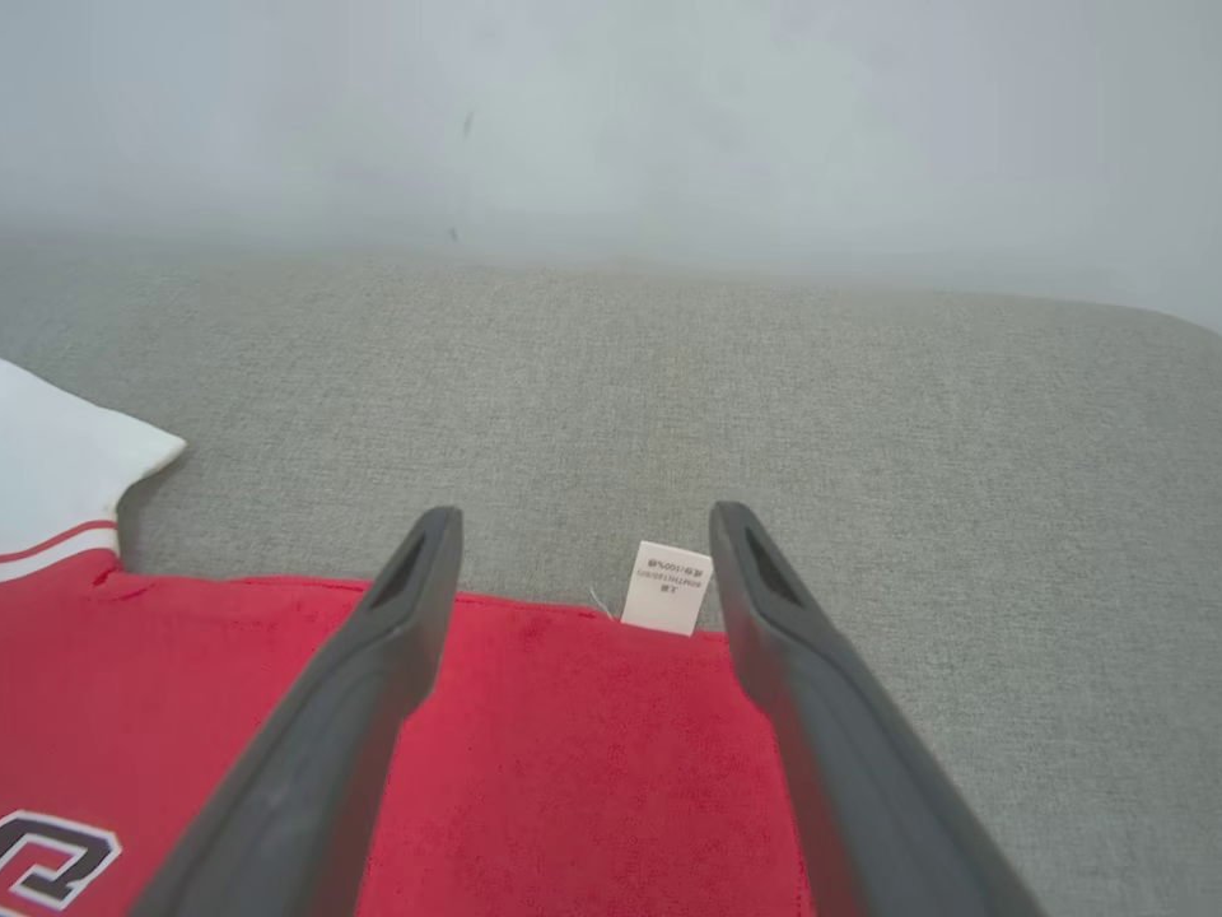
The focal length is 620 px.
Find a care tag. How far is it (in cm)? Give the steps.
Pixel: (667, 589)
Edge pixels: (629, 580), (703, 598)
Span in pixels = √((703 − 629)² + (598 − 580)²) = 76 px
Actual span ≈ 2.8 cm
Depth = focal length × actual span ÷ span in pixels = 620 × 2.8 ÷ 76 = 22.8 cm
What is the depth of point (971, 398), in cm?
29.0
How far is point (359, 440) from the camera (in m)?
0.27
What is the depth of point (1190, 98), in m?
0.35
